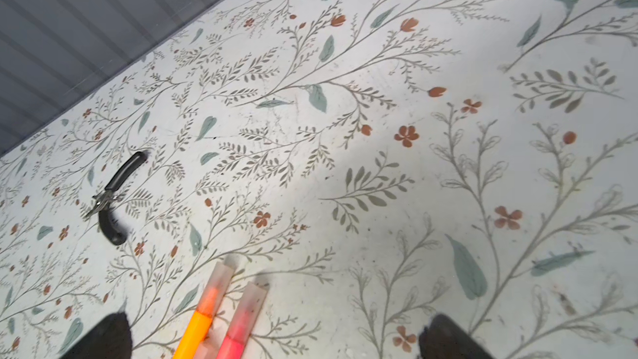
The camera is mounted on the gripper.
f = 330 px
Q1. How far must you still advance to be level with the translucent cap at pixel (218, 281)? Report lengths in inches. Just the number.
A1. 4.7

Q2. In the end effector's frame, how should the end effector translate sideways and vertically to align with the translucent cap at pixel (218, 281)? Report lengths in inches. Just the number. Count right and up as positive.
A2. -1.7, -4.4

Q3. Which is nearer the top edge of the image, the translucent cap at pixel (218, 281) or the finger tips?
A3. the translucent cap at pixel (218, 281)

